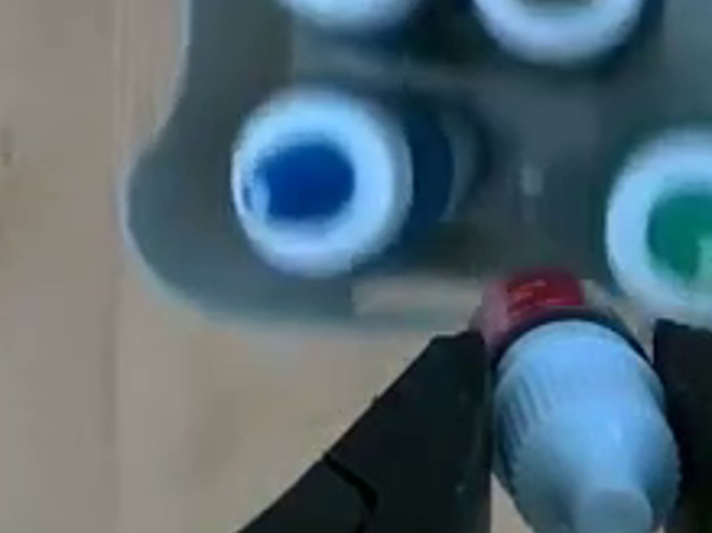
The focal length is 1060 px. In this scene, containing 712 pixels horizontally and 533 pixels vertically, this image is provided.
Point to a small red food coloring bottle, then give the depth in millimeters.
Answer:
(583, 446), 87 millimeters

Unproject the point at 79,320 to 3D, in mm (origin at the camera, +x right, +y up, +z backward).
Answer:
(-72, -14, -291)

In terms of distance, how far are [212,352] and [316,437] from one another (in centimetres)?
3.5

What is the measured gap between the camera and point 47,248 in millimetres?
290

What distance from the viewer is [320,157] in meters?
0.160

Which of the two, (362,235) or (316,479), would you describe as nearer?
(316,479)

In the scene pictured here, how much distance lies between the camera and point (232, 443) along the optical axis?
0.935 ft

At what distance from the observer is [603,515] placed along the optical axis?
84 millimetres

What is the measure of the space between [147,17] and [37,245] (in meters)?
0.068

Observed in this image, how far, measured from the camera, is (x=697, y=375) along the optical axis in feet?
0.299

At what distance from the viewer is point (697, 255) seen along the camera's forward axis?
0.150 meters

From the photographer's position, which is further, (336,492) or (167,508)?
(167,508)

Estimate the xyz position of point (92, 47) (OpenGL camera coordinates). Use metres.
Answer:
(-0.067, 0.057, -0.277)

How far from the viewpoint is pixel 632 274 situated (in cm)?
15.4

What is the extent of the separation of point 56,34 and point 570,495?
22.9 cm

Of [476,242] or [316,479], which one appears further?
[476,242]

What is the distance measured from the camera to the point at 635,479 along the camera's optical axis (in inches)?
3.32

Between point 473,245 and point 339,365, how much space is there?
4.8 cm
